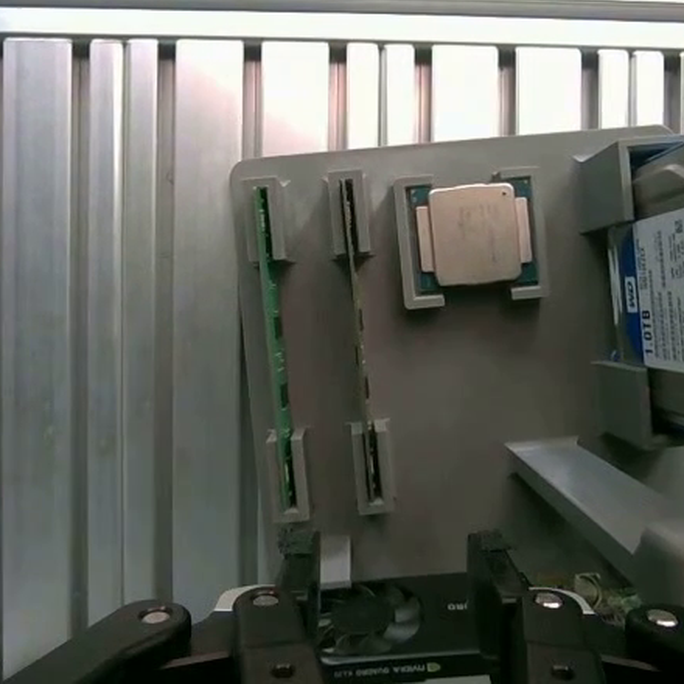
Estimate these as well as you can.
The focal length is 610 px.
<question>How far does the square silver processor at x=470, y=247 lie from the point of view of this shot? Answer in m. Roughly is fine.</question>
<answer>0.27 m.</answer>
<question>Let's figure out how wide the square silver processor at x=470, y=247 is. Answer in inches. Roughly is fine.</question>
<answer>2 in.</answer>
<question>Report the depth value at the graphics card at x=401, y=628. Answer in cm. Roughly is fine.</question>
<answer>22 cm.</answer>
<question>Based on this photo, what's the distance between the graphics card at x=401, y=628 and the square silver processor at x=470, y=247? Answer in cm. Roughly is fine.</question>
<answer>15 cm.</answer>
